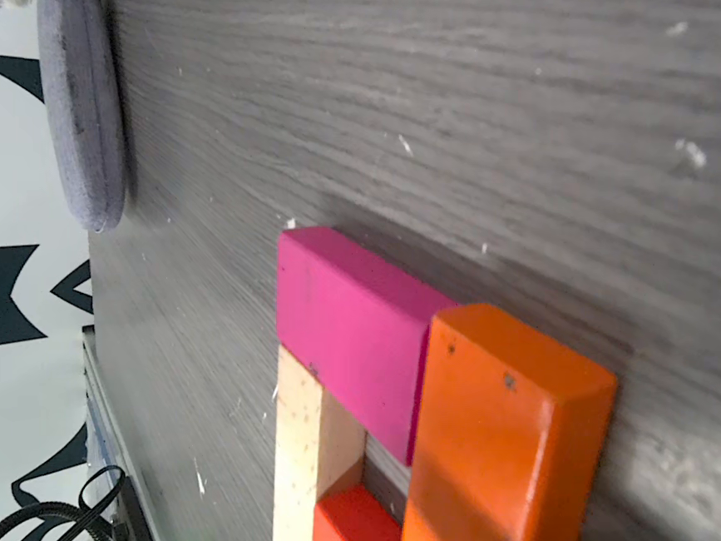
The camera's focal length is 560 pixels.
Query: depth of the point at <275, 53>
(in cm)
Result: Maybe 16.8 cm.
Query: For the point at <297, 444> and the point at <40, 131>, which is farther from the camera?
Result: The point at <40, 131>, by depth.
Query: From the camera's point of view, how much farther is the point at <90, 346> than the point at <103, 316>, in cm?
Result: Something like 10.7 cm.
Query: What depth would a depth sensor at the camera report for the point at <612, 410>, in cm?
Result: About 8.3 cm.
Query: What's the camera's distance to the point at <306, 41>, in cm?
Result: 15.1 cm.
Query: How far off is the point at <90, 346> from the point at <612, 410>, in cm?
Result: The distance is about 62.7 cm.
